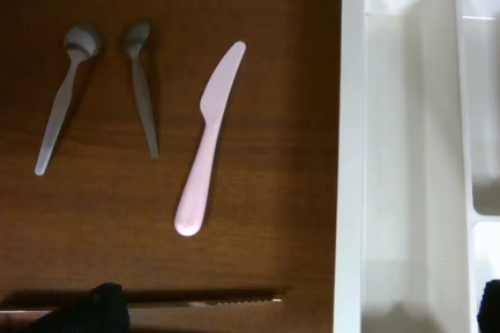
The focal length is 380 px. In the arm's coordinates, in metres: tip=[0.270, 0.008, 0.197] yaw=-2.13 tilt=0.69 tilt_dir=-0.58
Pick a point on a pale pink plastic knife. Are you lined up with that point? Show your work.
Pale pink plastic knife: pixel (193, 202)
Where the gripper would land, going straight down: (298, 272)
Offset right in the picture: about -0.085 m
Offset up in the picture: about 0.053 m
Picture right, in the arm's axes = (cos(yaw), sin(yaw)) = (cos(-2.13), sin(-2.13)) = (-0.531, -0.848)
Picture up, in the arm's axes = (-sin(yaw), cos(yaw)) = (0.848, -0.531)
Move = offset right * picture right + offset up * picture up = -0.085 * (-0.531, -0.848) + 0.053 * (0.848, -0.531) = (0.090, 0.044) m
Goal = tip + move = (0.270, 0.008) + (0.090, 0.044) = (0.360, 0.052) m
Distance to move = sqrt(0.090^2 + 0.044^2) = 0.100 m
Lined up (within 0.02 m)? 0.100 >= 0.02, so no
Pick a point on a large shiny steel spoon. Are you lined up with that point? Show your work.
Large shiny steel spoon: pixel (82, 43)
Where the gripper would land, going straight down: (298, 272)
Offset right in the picture: about -0.192 m
Offset up in the picture: about 0.189 m
Picture right, in the arm's axes = (cos(yaw), sin(yaw)) = (cos(-2.13), sin(-2.13)) = (-0.531, -0.848)
Picture up, in the arm's axes = (-sin(yaw), cos(yaw)) = (0.848, -0.531)
Move = offset right * picture right + offset up * picture up = -0.192 * (-0.531, -0.848) + 0.189 * (0.848, -0.531) = (0.262, 0.062) m
Goal = tip + move = (0.270, 0.008) + (0.262, 0.062) = (0.532, 0.070) m
Distance to move = sqrt(0.262^2 + 0.062^2) = 0.269 m
Lined up (within 0.02 m)? 0.269 >= 0.02, so no
